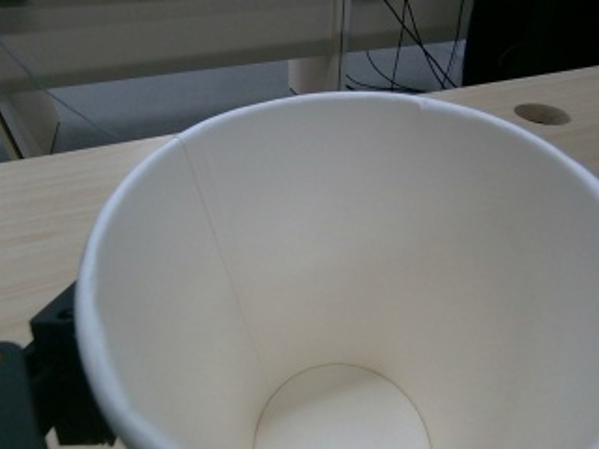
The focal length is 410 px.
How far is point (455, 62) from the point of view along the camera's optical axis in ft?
5.391

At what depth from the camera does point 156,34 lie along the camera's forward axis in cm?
133.5

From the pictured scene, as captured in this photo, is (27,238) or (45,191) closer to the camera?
(27,238)

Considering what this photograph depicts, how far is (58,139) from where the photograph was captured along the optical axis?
1.680 metres

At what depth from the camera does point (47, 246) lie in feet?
0.793

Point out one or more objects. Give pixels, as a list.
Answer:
- paper cup (390, 281)

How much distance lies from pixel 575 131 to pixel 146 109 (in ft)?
6.042

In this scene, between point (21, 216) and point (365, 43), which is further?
point (365, 43)

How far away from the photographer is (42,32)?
1231 millimetres

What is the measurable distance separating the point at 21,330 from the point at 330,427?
155mm

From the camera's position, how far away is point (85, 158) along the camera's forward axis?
0.324 metres

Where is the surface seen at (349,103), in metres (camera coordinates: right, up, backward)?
(0.012, 0.030, -0.102)

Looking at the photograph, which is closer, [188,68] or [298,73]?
[188,68]

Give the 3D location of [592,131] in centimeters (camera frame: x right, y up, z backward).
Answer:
(25.9, 8.2, -35.5)

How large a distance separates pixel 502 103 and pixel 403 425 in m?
0.363

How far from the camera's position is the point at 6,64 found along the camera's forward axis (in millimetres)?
1247

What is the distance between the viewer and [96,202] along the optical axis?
275 millimetres

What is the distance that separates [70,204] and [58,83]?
4.302ft
